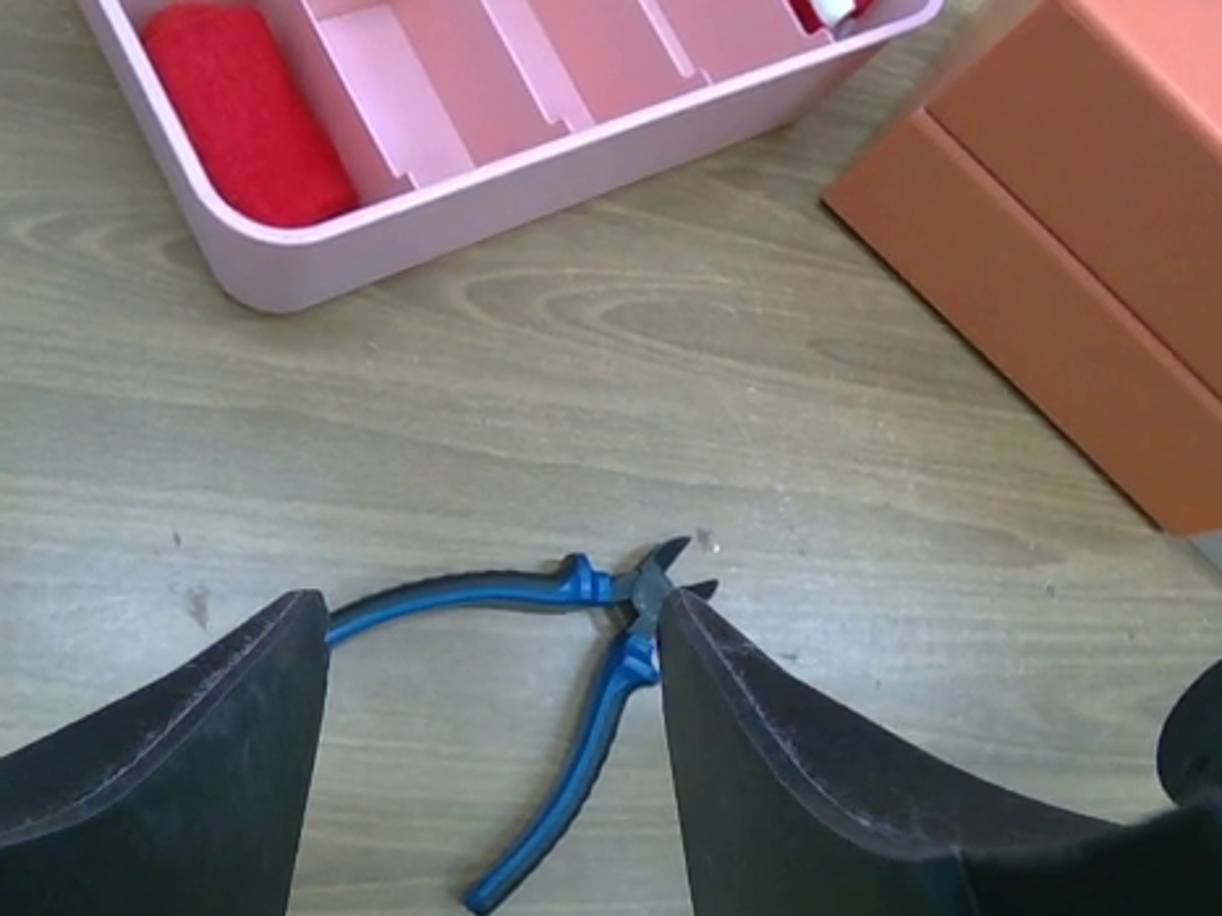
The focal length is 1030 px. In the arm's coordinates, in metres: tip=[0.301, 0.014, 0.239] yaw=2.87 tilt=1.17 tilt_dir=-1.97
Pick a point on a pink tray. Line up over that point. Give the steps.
Pink tray: pixel (542, 27)
Going straight down, the gripper lands at: (323, 708)
Offset right in the image ≈ 0.075 m
Offset up in the image ≈ 0.285 m
Image right, in the arm's axes = (cos(yaw), sin(yaw)) = (cos(2.87), sin(2.87)) = (-0.963, 0.268)
Image up, in the arm's axes = (-sin(yaw), cos(yaw)) = (-0.268, -0.963)
Move = offset right × image right + offset up × image up = 0.075 × (-0.963, 0.268) + 0.285 × (-0.268, -0.963) = (-0.149, -0.254) m
Goal = tip + move = (0.301, 0.014) + (-0.149, -0.254) = (0.152, -0.240) m
Distance to move = √((-0.149)² + (-0.254)²) = 0.294 m
Lined up already (within 0.02 m)? 0.294 ≥ 0.02, so no
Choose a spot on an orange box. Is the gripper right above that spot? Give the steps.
Orange box: pixel (1113, 184)
Going straight down, the gripper lands at: (323, 708)
Offset right in the image ≈ 0.257 m
Offset up in the image ≈ 0.181 m
Image right, in the arm's axes = (cos(yaw), sin(yaw)) = (cos(2.87), sin(2.87)) = (-0.963, 0.268)
Image up, in the arm's axes = (-sin(yaw), cos(yaw)) = (-0.268, -0.963)
Move = offset right × image right + offset up × image up = 0.257 × (-0.963, 0.268) + 0.181 × (-0.268, -0.963) = (-0.296, -0.105) m
Goal = tip + move = (0.301, 0.014) + (-0.296, -0.105) = (0.005, -0.091) m
Distance to move = √((-0.296)² + (-0.105)²) = 0.314 m
Lined up (within 0.02 m)? 0.314 ≥ 0.02, so no
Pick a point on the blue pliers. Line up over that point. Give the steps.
Blue pliers: pixel (579, 587)
Going straight down, the gripper lands at: (323, 708)
Offset right in the image ≈ 0.086 m
Offset up in the image ≈ 0.043 m
Image right, in the arm's axes = (cos(yaw), sin(yaw)) = (cos(2.87), sin(2.87)) = (-0.963, 0.268)
Image up, in the arm's axes = (-sin(yaw), cos(yaw)) = (-0.268, -0.963)
Move = offset right × image right + offset up × image up = 0.086 × (-0.963, 0.268) + 0.043 × (-0.268, -0.963) = (-0.094, -0.018) m
Goal = tip + move = (0.301, 0.014) + (-0.094, -0.018) = (0.207, -0.004) m
Distance to move = √((-0.094)² + (-0.018)²) = 0.096 m
Lined up already (within 0.02 m)? 0.096 ≥ 0.02, so no
